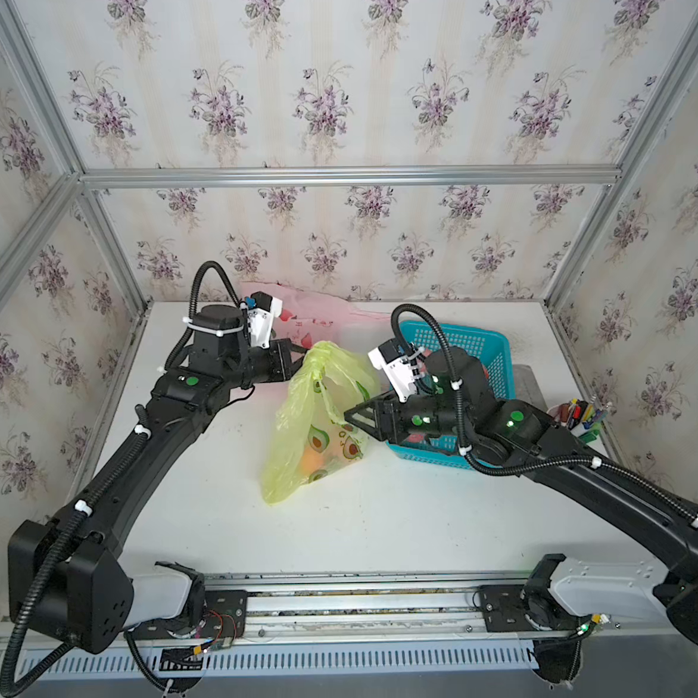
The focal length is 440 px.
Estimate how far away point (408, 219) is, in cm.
107.9
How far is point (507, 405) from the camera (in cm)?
55.0
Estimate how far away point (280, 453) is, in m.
0.77
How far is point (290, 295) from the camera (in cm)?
117.4
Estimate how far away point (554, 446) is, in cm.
49.8
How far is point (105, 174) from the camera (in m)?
0.94
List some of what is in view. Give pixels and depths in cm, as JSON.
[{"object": "aluminium base rail", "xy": [338, 635], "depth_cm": 72.9}]
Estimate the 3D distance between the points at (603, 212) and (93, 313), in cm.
123.1
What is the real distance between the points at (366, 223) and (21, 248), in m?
0.72
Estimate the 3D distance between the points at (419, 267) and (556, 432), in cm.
74.5
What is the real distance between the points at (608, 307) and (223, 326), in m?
0.94
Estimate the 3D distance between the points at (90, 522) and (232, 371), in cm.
26.2
